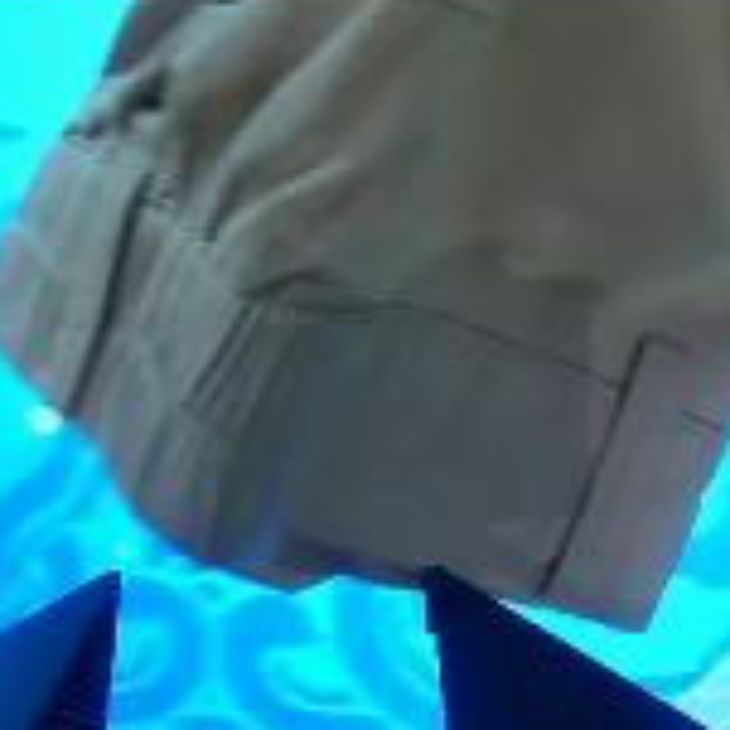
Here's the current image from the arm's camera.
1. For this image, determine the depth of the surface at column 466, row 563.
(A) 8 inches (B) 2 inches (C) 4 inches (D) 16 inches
A
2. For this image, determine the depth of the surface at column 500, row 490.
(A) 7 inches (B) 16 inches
A
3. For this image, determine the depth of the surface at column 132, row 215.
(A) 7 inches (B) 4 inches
A
